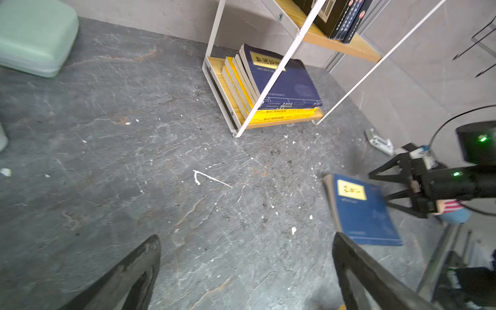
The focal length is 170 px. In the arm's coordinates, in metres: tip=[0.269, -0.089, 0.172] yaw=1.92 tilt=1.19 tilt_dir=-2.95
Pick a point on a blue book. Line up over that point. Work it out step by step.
Blue book: pixel (360, 215)
Where the gripper would land: (196, 278)
Error right in the picture ≈ 0.323 m
Error up in the picture ≈ 0.109 m
Picture right, in the arm's axes = (cos(yaw), sin(yaw)) = (cos(1.92), sin(1.92)) = (-0.342, 0.940)
Picture up, in the arm's axes = (-sin(yaw), cos(yaw)) = (-0.940, -0.342)
Move = error right × picture right + error up × picture up = 0.323 × (-0.342, 0.940) + 0.109 × (-0.940, -0.342) = (-0.213, 0.266) m
Goal = tip + move = (0.269, -0.089) + (-0.213, 0.266) = (0.056, 0.177) m
Length of the move = √((-0.213)² + 0.266²) = 0.341 m
Lined up before moving (within 0.02 m)? 0.341 ≥ 0.02, so no
